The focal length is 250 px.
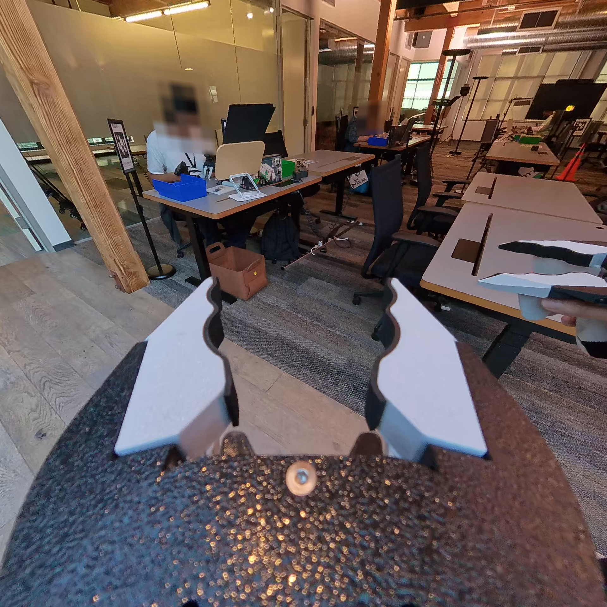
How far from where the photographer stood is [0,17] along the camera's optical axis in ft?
3.741

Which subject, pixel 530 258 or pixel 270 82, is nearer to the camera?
pixel 530 258

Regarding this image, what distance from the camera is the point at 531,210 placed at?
1651 millimetres

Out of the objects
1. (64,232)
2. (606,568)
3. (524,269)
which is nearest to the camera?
(606,568)

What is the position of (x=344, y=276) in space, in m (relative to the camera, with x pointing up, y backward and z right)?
(0.246, -2.342, 0.377)

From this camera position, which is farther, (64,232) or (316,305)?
(64,232)

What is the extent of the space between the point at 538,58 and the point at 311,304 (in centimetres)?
639.5

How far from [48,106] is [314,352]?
1986 mm

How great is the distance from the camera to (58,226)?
255.1cm

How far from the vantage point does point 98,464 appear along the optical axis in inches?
2.18

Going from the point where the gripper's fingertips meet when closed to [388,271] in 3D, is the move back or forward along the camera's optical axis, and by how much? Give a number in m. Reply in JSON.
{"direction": "forward", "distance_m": 1.328}

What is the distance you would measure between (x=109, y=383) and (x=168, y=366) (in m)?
0.016

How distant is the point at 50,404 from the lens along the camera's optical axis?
1308 millimetres

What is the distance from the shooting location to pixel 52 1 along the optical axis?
2125 mm

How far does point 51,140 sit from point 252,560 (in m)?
2.154

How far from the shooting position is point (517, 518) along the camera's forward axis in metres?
0.047

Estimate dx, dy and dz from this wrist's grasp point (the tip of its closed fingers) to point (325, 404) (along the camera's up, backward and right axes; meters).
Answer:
(-0.543, -1.181, 0.115)

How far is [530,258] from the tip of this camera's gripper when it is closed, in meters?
1.428

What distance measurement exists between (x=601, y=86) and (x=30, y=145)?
7.819 metres

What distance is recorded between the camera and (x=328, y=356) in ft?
5.236

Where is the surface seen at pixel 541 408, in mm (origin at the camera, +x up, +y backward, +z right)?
(-556, -1342, 1255)

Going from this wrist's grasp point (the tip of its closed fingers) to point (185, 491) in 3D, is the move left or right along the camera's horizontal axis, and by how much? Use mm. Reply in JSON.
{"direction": "left", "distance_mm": 22}

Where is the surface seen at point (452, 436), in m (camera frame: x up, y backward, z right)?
(-0.032, -0.061, 0.036)

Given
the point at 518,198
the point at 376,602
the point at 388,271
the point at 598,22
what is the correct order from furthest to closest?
the point at 598,22
the point at 518,198
the point at 388,271
the point at 376,602

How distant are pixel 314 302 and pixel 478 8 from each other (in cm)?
662.6

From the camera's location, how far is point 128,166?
1803mm
